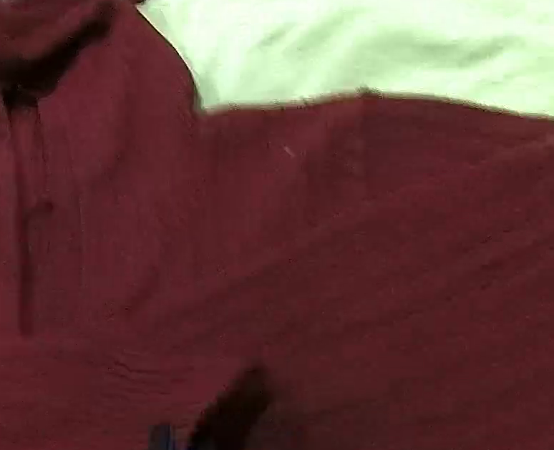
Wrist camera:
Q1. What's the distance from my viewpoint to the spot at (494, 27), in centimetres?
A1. 19.2 centimetres

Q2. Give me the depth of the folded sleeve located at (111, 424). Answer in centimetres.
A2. 13.6 centimetres

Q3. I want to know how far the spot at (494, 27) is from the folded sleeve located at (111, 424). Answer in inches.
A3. 9.9 inches

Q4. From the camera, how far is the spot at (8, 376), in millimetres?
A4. 161 millimetres

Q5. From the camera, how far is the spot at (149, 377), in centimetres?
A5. 14.4 centimetres

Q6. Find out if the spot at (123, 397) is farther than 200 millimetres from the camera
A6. No

